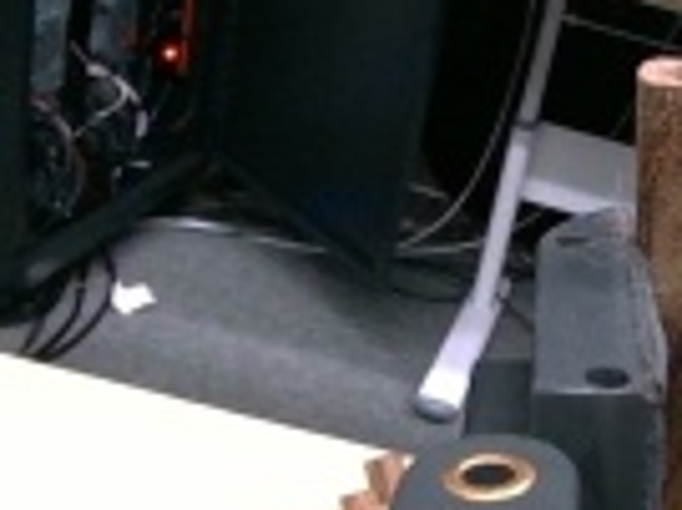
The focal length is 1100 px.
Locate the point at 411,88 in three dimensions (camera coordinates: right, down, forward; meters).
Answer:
(0.114, -0.253, 1.690)

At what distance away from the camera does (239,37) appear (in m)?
2.08

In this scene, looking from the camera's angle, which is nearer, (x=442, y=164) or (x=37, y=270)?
(x=37, y=270)

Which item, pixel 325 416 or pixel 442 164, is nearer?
pixel 325 416

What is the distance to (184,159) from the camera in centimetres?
213.0

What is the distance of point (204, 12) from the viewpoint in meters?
2.08

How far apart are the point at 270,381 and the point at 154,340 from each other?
0.20 metres

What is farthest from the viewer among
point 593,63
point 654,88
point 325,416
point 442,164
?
point 442,164

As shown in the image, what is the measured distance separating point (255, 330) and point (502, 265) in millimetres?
438

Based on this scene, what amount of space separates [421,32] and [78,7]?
1.914 ft

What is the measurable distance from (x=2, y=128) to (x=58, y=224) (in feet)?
0.79

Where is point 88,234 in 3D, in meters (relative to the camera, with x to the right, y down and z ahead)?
(-0.388, -0.032, 1.887)

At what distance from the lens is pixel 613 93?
1.97 meters

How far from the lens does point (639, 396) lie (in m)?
0.07

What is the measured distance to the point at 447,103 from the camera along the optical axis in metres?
2.09

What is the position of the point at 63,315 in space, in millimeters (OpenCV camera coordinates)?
(-411, 94, 1821)

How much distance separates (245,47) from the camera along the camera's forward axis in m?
2.07

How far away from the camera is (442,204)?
2.15 meters

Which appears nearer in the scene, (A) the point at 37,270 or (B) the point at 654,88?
(B) the point at 654,88

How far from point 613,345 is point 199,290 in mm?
1884

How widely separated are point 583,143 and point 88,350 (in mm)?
863

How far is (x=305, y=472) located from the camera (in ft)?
1.79

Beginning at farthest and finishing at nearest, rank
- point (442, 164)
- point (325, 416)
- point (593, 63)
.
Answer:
point (442, 164), point (593, 63), point (325, 416)
